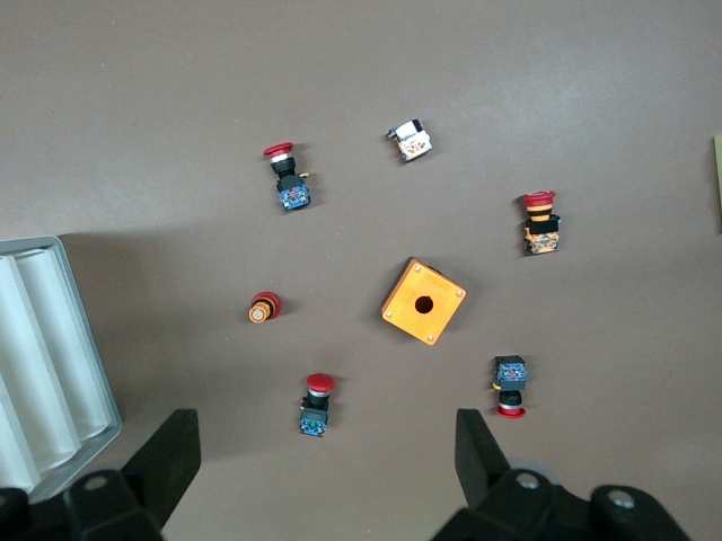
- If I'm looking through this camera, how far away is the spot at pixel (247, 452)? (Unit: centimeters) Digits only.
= 62.2
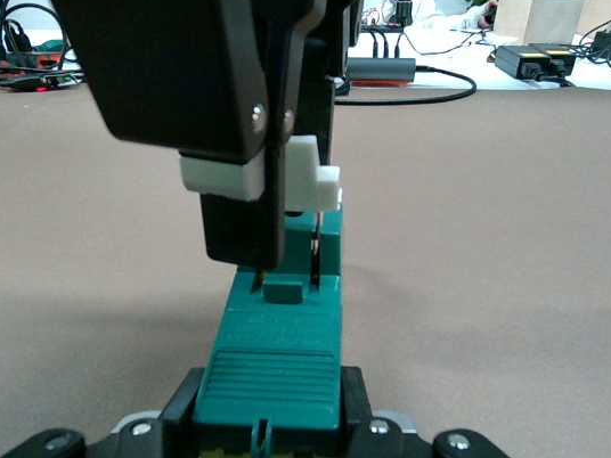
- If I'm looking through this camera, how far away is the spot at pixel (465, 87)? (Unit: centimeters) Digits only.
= 57.6
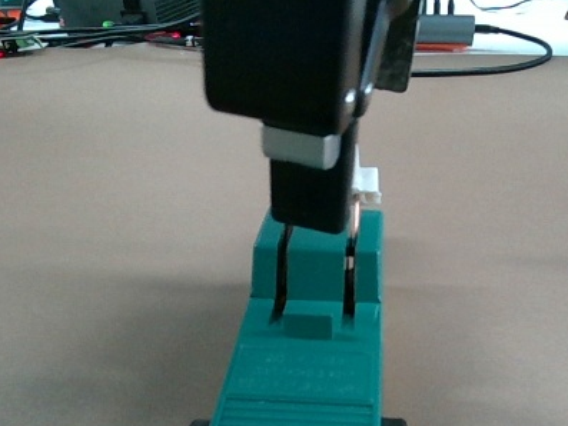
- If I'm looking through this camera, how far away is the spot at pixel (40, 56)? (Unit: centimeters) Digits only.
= 63.4
